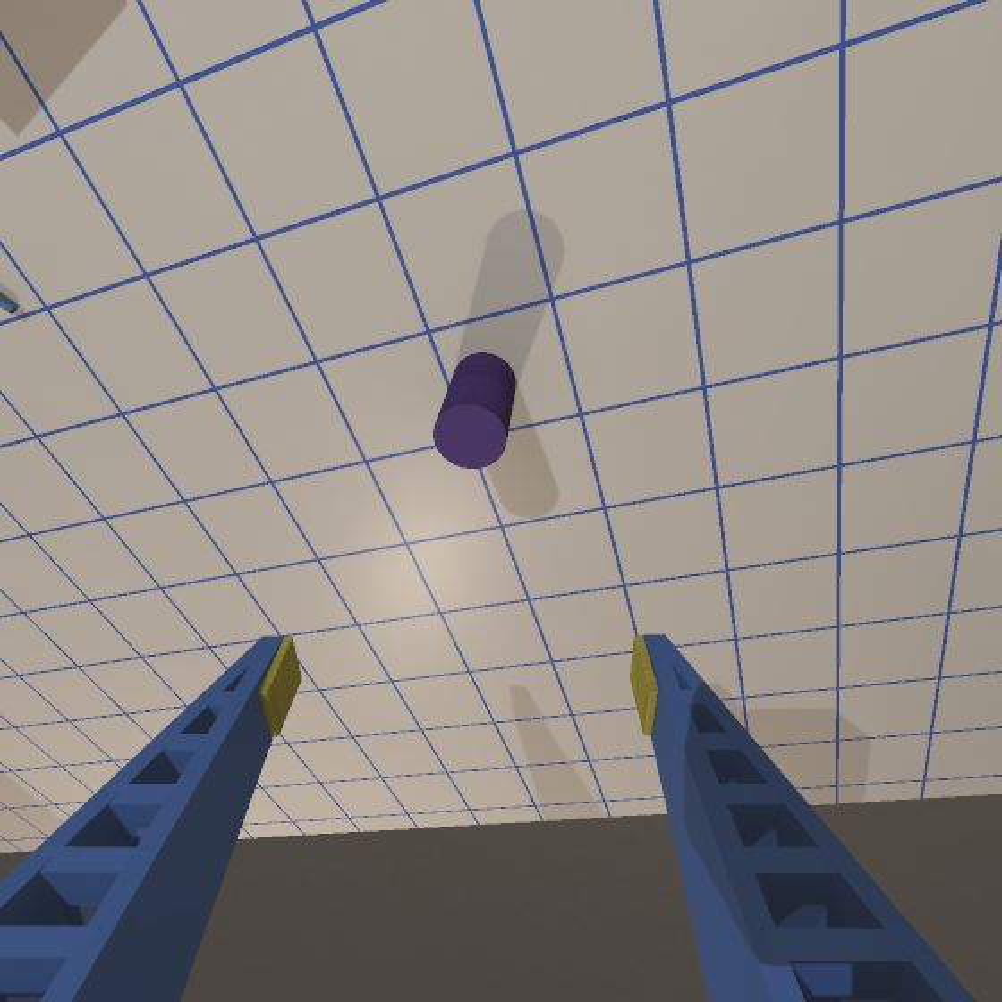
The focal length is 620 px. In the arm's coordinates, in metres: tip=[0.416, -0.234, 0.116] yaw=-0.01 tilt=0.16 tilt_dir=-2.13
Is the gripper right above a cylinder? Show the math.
Cylinder: pixel (476, 412)
Going straight down, the gripper lands at: (505, 425)
Error right in the picture ~ -0.004 m
Error up in the picture ~ 0.024 m
Picture right, in the arm's axes = (cos(yaw), sin(yaw)) = (cos(-0.01), sin(-0.01)) = (1.000, -0.010)
Picture up, in the arm's axes = (-sin(yaw), cos(yaw)) = (0.010, 1.000)
Move = error right * picture right + error up * picture up = -0.004 * (1.000, -0.010) + 0.024 * (0.010, 1.000) = (-0.004, 0.024) m
Goal = tip + move = (0.416, -0.234) + (-0.004, 0.024) = (0.412, -0.210) m
Length of the move = sqrt((-0.004)**2 + 0.024**2) = 0.024 m
Lined up (within 0.02 m)? 0.024 >= 0.02, so no
